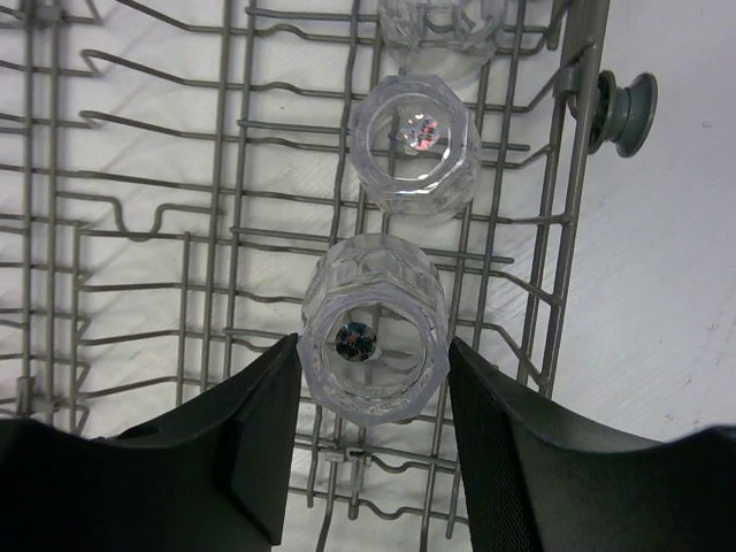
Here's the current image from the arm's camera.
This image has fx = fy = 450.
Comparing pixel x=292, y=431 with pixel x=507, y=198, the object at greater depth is pixel x=507, y=198.
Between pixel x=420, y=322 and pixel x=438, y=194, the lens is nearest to pixel x=420, y=322.
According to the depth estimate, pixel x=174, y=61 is 25 cm from the camera.
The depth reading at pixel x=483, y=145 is 23 cm.
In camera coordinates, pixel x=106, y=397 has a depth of 28 cm.
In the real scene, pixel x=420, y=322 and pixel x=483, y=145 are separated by 13 cm, point to point.
